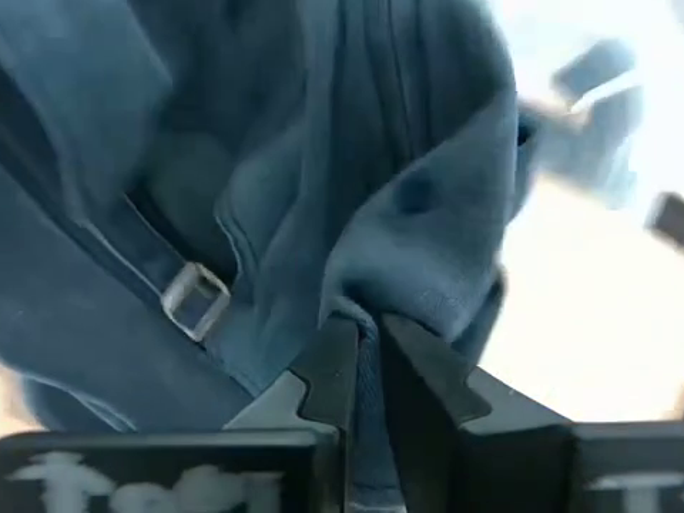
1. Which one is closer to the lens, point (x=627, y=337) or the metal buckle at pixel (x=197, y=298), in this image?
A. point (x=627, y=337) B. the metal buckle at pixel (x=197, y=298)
B.
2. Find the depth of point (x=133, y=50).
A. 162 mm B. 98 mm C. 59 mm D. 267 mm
A.
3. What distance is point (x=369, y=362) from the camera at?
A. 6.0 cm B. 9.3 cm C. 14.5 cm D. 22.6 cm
B.
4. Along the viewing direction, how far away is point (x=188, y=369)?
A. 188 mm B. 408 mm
A.
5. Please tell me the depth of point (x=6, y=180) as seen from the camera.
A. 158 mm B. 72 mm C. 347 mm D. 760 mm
A.
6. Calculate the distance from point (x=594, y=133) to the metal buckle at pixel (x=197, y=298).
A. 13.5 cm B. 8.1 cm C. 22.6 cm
C.
